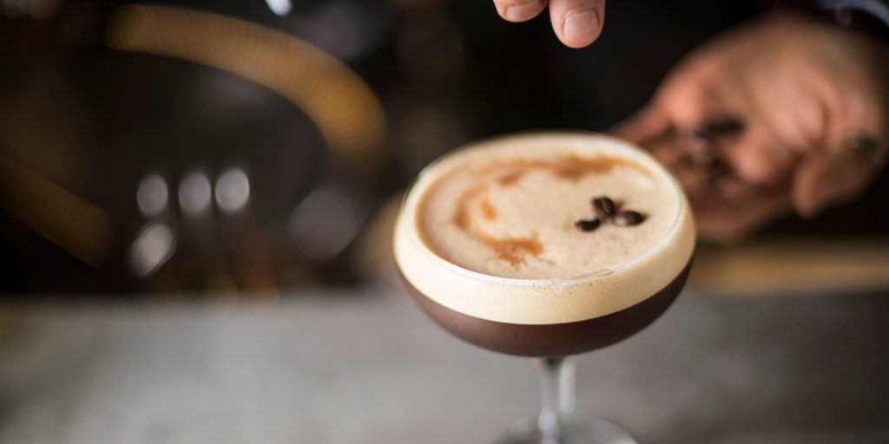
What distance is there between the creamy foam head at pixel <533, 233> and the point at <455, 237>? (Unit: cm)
2.6 centimeters
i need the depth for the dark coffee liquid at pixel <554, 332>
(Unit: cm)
39.2 centimeters
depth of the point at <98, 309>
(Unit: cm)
54.7 centimeters
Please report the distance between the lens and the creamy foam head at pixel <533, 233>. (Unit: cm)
40.9 centimeters
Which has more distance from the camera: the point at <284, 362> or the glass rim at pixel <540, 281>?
The point at <284, 362>
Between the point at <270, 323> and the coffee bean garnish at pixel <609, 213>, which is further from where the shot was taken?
The point at <270, 323>
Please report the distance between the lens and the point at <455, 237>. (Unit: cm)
41.4 centimeters
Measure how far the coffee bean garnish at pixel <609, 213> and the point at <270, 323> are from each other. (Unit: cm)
18.2 centimeters
